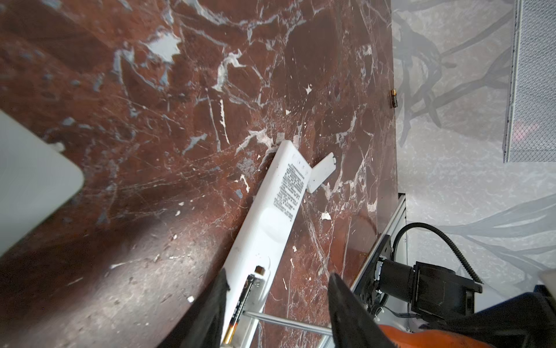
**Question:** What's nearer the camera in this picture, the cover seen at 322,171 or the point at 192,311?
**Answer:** point at 192,311

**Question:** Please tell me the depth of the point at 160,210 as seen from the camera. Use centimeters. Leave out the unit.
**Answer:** 12.3

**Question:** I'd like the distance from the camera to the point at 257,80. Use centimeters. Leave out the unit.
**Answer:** 17.8

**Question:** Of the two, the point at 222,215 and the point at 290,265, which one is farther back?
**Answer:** point at 290,265

